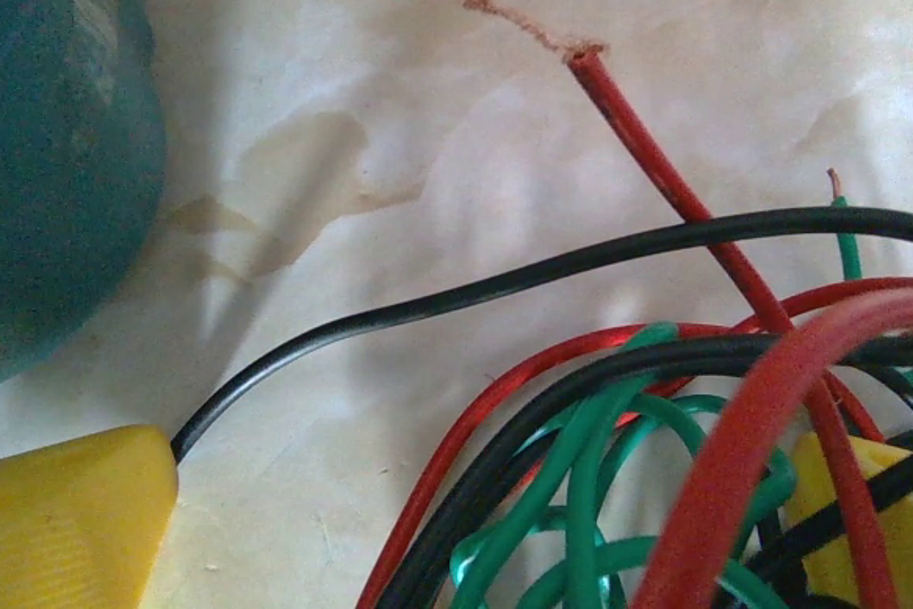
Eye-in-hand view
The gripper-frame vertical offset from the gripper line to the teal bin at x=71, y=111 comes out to 5 cm up.
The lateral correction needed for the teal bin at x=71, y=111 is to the left.
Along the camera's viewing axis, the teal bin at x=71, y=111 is 7 cm out.
